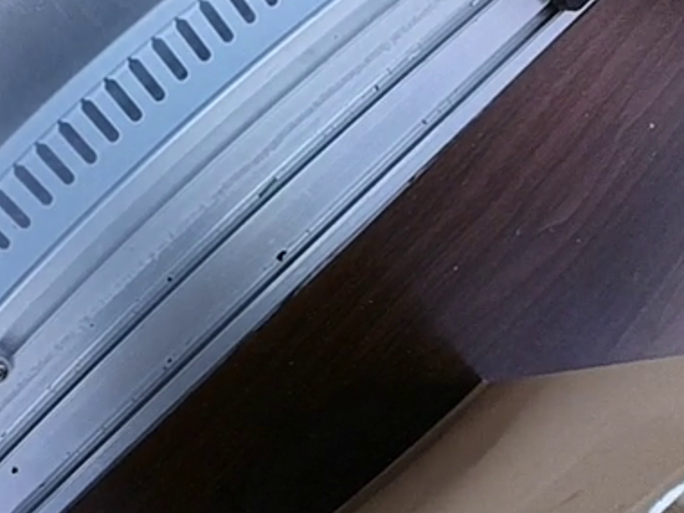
Of the two, pixel <294, 445> and pixel <621, 227>, the farther is pixel <621, 227>.
The camera is separated from pixel <504, 357> by 14 inches.
Taking depth into account, pixel <40, 452> and pixel <18, 342> are 2 inches apart.
The z-distance from the camera to pixel <18, 342> is 8 inches.
The depth of pixel <40, 452> is 9 inches.
